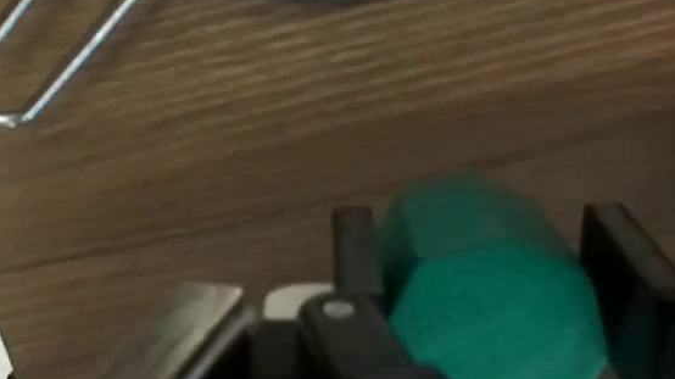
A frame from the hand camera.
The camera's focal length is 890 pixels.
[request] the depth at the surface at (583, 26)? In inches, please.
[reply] About 9.9 in
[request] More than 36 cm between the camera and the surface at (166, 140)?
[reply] No
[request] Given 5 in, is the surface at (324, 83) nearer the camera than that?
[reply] No
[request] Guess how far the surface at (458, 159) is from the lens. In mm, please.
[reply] About 264 mm
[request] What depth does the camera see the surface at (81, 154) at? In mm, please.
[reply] About 265 mm
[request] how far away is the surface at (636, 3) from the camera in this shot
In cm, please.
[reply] About 24.9 cm
